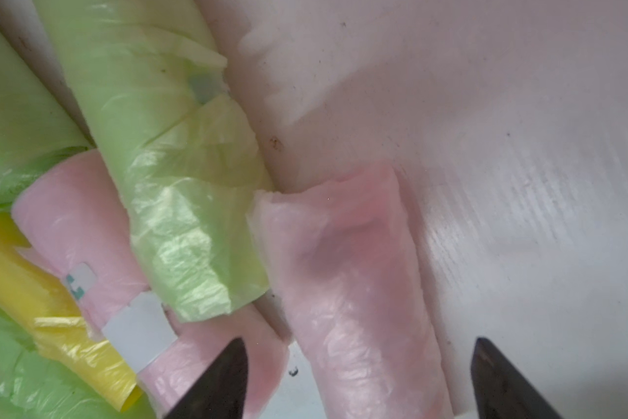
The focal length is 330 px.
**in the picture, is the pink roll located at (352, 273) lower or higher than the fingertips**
higher

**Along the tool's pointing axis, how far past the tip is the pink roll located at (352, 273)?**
about 0.027 meters

